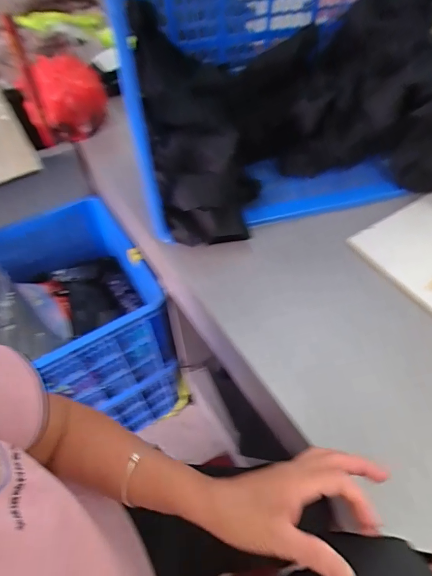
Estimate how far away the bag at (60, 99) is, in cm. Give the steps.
Opposite edges: (52, 55), (52, 145)
Actual size ≈ 21.0 cm
Apparent size = 145 − 55 = 90 px
Focal length ≈ 380 px
Distance from the camera = focal length × actual size / apparent size = 380 × 21.0 / 90 = 88.7 cm
